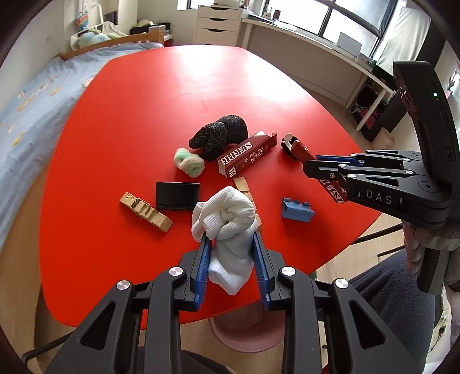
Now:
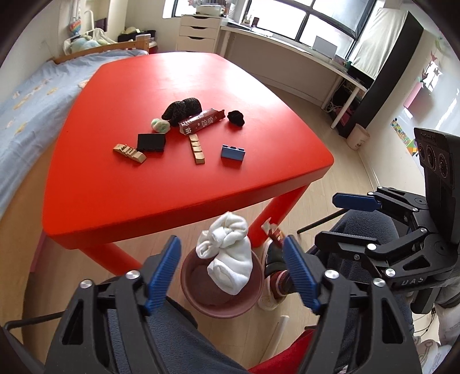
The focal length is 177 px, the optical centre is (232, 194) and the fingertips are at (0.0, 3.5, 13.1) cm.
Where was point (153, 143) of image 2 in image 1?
[181, 197]
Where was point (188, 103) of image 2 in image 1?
[231, 127]
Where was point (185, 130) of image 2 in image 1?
[227, 171]
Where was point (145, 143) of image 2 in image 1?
[169, 197]
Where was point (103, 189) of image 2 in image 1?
[114, 273]
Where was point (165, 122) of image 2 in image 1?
[197, 161]
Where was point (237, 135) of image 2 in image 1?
[297, 174]
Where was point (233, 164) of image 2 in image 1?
[298, 230]
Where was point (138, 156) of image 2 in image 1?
[161, 222]
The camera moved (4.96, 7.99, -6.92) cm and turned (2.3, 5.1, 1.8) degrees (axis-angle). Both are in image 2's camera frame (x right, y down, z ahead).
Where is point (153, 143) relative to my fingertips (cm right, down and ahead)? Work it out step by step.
In image 1: (181, 197)
Lens distortion: too large to triangulate
Depth by eye ≈ 21.5 cm
Right of the camera ≈ -10.6 cm
Down from the camera ≈ -7.0 cm
Offset = (right, down, depth) − fingertips = (-10.6, -7.0, 21.5) − (0.0, 3.5, 13.1) = (-10.6, -10.5, 8.4) cm
Between the fingers? no
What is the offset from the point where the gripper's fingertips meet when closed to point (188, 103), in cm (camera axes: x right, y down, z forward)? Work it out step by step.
In image 1: (231, 127)
Lens distortion: too large to triangulate
Depth by eye ≈ 24.8 cm
Right of the camera ≈ -6.9 cm
Down from the camera ≈ -14.4 cm
Offset = (right, down, depth) − fingertips = (-6.9, -14.4, 24.8) − (0.0, 3.5, 13.1) = (-6.9, -17.9, 11.7) cm
Between the fingers? no
